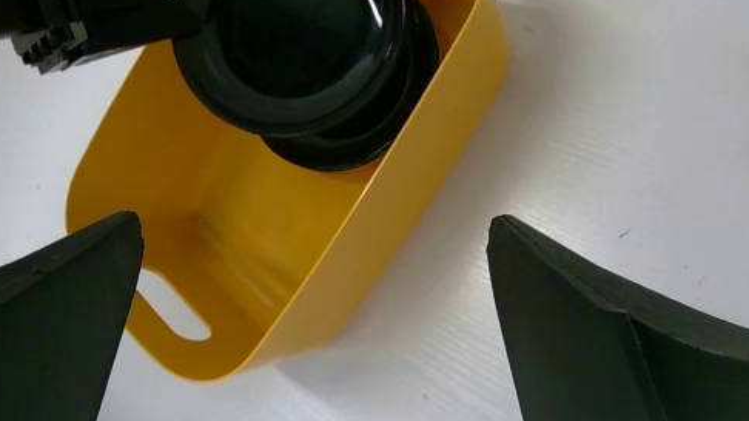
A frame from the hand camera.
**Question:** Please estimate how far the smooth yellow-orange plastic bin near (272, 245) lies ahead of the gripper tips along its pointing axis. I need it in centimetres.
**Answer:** approx. 16.4 cm

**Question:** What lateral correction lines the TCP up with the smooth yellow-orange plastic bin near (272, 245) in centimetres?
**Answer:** 4.5 cm left

